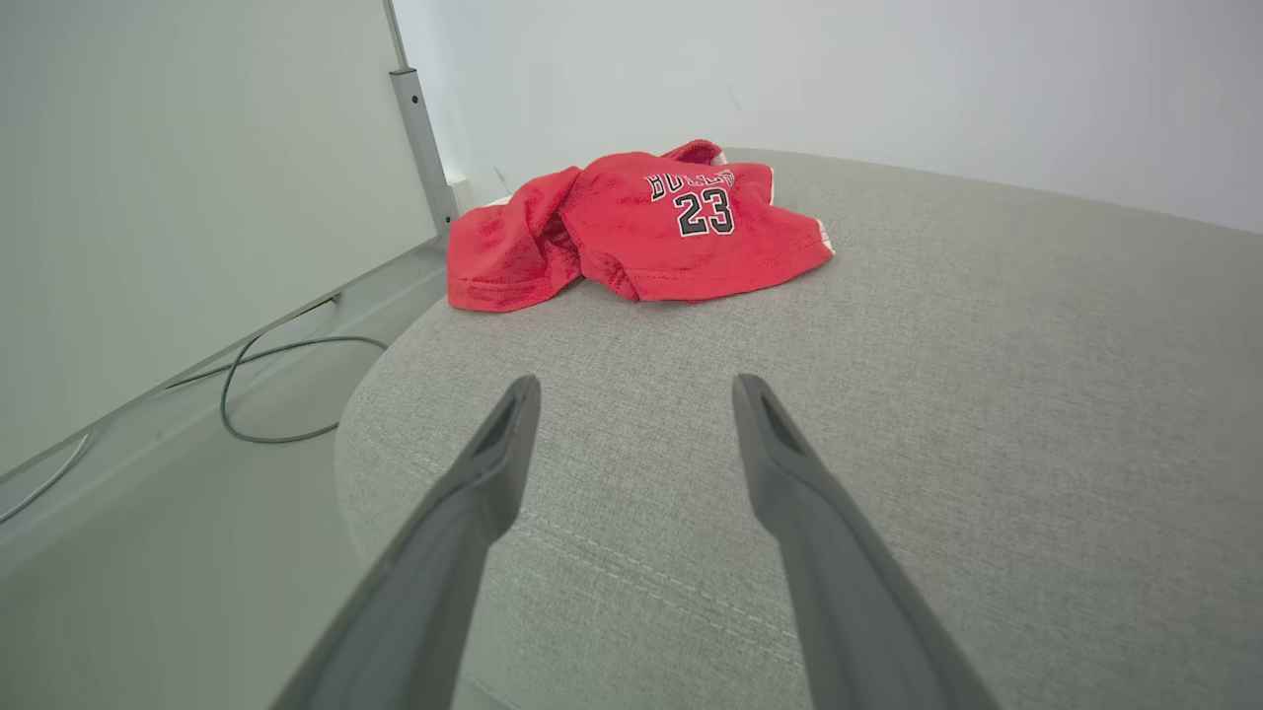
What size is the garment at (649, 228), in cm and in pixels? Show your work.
Actual size ≈ 21.1 cm
Edge pixels: (448, 262), (777, 207)
Size in the image = sqrt((777 - 448)^2 + (262 - 207)^2) = 334 px
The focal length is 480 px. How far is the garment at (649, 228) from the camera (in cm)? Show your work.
Depth = focal length * actual size / size in the image = 480 * 21.1 / 334 = 30.3 cm
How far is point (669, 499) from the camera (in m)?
0.205
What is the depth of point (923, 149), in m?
0.576
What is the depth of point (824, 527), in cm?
7.1
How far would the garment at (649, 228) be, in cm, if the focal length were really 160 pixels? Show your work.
Depth = focal length * actual size / size in the image = 160 * 21.1 / 334 = 10.1 cm
